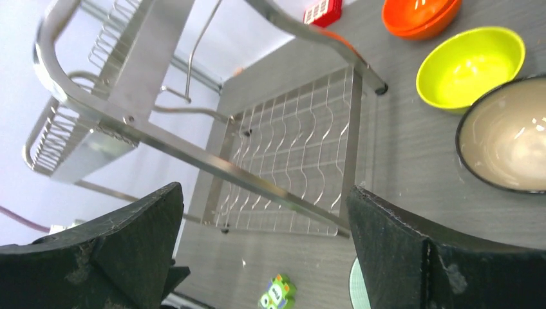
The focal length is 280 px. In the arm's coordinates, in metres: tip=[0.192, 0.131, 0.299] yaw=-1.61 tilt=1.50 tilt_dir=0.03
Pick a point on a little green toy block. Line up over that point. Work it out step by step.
Little green toy block: pixel (279, 293)
Where the gripper would land: (449, 270)
Offset right in the picture ≈ -0.255 m
Offset up in the picture ≈ 0.002 m
Picture right, in the arm's axes = (cos(yaw), sin(yaw)) = (cos(-1.61), sin(-1.61)) = (-0.039, -0.999)
Picture up, in the arm's axes = (-sin(yaw), cos(yaw)) = (0.999, -0.039)
Move = offset right * picture right + offset up * picture up = -0.255 * (-0.039, -0.999) + 0.002 * (0.999, -0.039) = (0.012, 0.255) m
Goal = tip + move = (0.192, 0.131) + (0.012, 0.255) = (0.204, 0.386) m
Length of the move = sqrt(0.012^2 + 0.255^2) = 0.255 m
Already lined up (within 0.02 m)? 0.255 >= 0.02, so no
